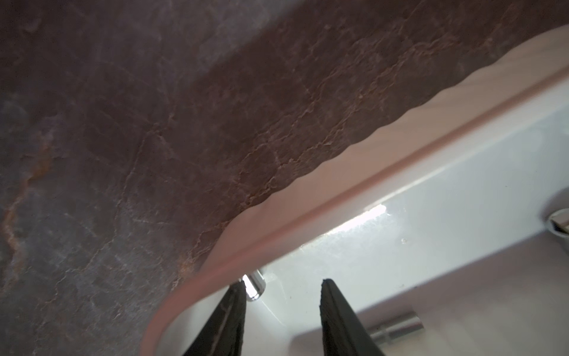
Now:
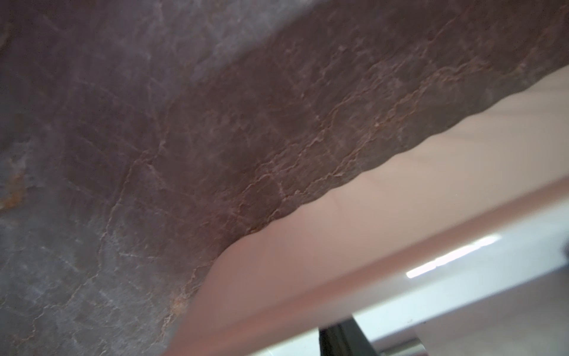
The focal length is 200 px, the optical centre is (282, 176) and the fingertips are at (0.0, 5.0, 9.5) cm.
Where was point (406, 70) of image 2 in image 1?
[385, 45]
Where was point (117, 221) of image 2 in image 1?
[131, 189]
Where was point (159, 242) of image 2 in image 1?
[168, 208]
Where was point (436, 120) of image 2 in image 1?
[414, 91]
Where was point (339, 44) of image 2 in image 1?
[325, 23]
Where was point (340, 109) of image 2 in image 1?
[327, 82]
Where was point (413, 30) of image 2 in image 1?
[390, 9]
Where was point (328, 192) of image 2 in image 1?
[320, 164]
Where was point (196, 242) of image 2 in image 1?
[201, 208]
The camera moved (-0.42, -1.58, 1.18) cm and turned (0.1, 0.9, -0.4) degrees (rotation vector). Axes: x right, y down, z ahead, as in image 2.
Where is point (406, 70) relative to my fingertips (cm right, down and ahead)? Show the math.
Match in image 1: (385, 45)
Lens distortion: small
Corrected for the turn = (385, 45) rotated by (-0.1, -0.9, 0.4) degrees = (382, 47)
Disparity in x = 382 − 406 = -24 px
Pixels from centre = 382 − 282 = 100 px
Depth = (focal length × move right − pixels from centre × move ahead) / disparity = (200 × (-0.42) − 100 × 1.18) / (-24) = (-84 − 118) / (-24) = -202 / (-24) = 8.4 cm
Right of the camera ≈ 5.3 cm
Down from the camera ≈ -4.2 cm
From the fingertips = (right, down, depth) − fingertips = (5.3, -4.2, 8.4) − (0.0, 5.0, 9.5) = (5.3, -9.2, -1.1) cm
Would the fingertips close on that exact spot? no
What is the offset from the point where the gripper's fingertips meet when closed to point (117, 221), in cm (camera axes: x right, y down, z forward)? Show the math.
Match in image 1: (131, 189)
Lens distortion: small
Corrected for the turn = (131, 189) rotated by (-0.1, -0.9, 0.4) degrees = (126, 188)
Disparity in y = 188 − 221 = -33 px
Pixels from centre = 188 − 176 = 12 px
Depth = (focal length × move down − pixels from centre × move ahead) / disparity = (200 × (-1.58) − 12 × 1.18) / (-33) = (-316 − 14.16) / (-33) = -330.16 / (-33) = 10.0 cm
Right of the camera ≈ -8.3 cm
Down from the camera ≈ 2.1 cm
From the fingertips = (right, down, depth) − fingertips = (-8.3, 2.1, 10.0) − (0.0, 5.0, 9.5) = (-8.3, -2.9, 0.5) cm
Would the fingertips close on that exact spot? no
